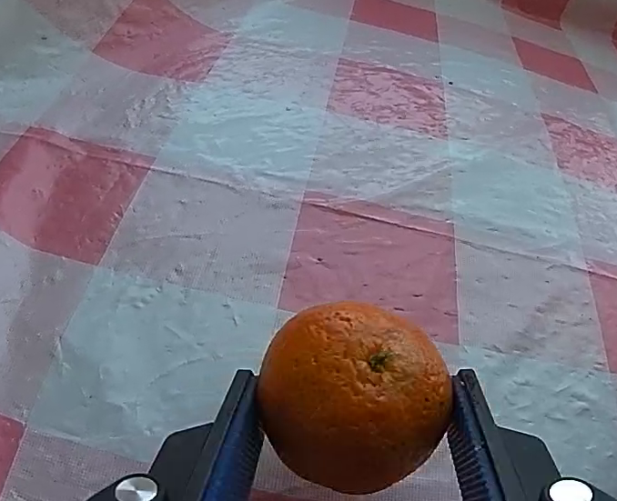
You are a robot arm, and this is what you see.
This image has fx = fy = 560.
A string stretched from the spot at (257, 335) to the round citrus fruit located at (357, 396) would measure 6.4 centimeters.
The camera is separated from the round citrus fruit located at (357, 396) by 10.1 centimeters.
The distance of the red-and-white checked plastic tablecloth located at (266, 83) from the spot at (611, 159) is about 18.6 centimeters.
From the lens, the spot at (419, 402) is about 10.2 centimeters away.
